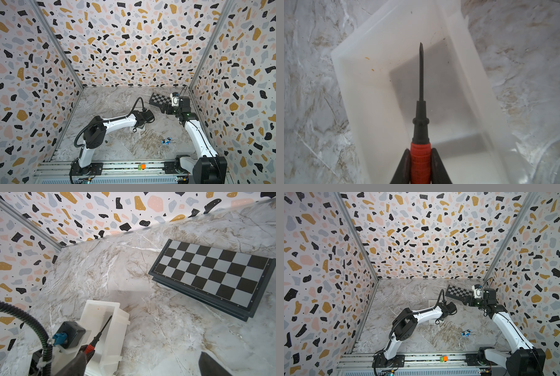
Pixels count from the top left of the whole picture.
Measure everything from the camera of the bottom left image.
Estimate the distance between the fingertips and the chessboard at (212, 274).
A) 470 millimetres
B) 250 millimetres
B
